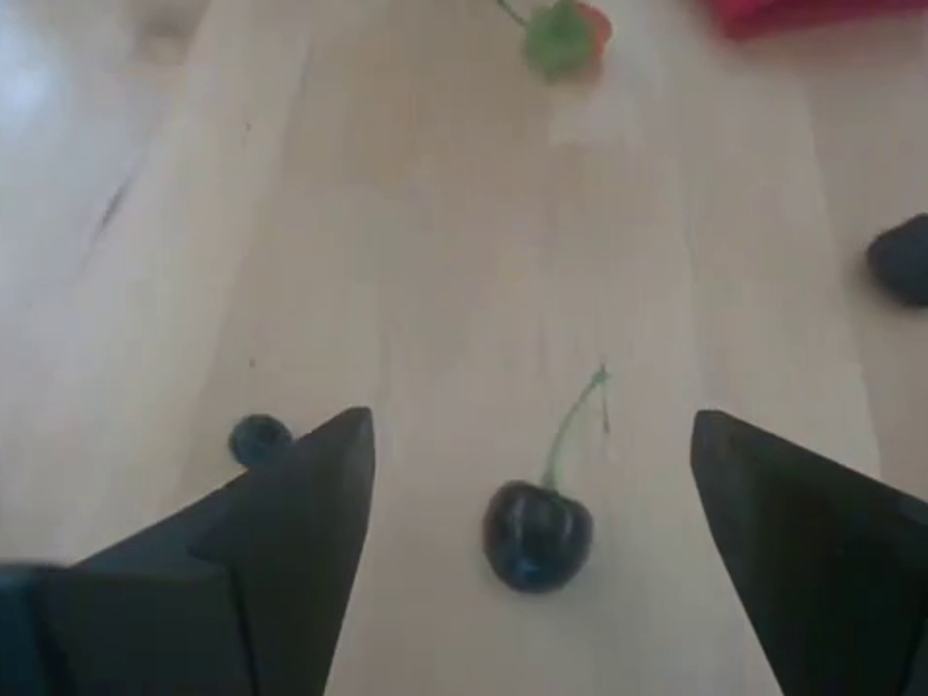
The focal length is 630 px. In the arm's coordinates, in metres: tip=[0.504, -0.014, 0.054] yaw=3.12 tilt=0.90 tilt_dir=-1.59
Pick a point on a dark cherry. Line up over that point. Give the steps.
Dark cherry: at (536, 536)
Where the gripper would land: (507, 528)
Gap right in the picture ≈ 0.007 m
Gap up in the picture ≈ -0.002 m
Picture right, in the arm's axes = (cos(yaw), sin(yaw)) = (cos(3.12), sin(3.12)) = (-1.000, 0.022)
Picture up, in the arm's axes = (-sin(yaw), cos(yaw)) = (-0.022, -1.000)
Move = gap right × picture right + gap up × picture up = 0.007 × (-1.000, 0.022) + (-0.002) × (-0.022, -1.000) = (-0.007, 0.002) m
Goal = tip + move = (0.504, -0.014) + (-0.007, 0.002) = (0.497, -0.012) m
Length of the move = √((-0.007)² + 0.002²) = 0.007 m
Lined up before the move (within 0.02 m)? 0.007 < 0.02, so yes
